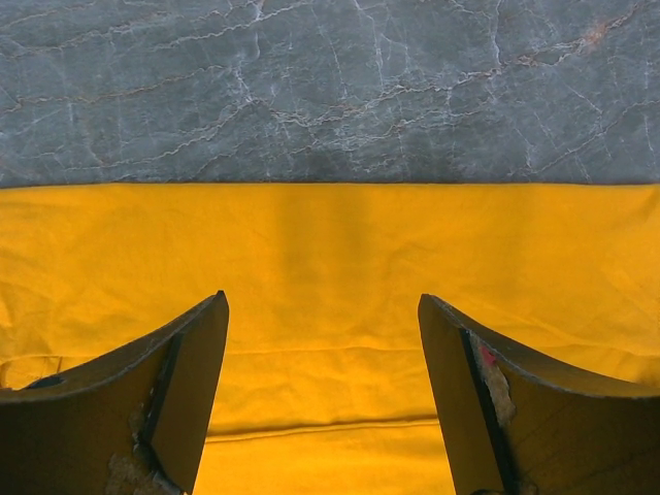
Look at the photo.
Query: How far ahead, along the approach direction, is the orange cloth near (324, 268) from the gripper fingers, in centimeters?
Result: 6.0 cm.
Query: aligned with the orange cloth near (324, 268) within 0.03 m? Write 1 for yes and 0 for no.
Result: 0
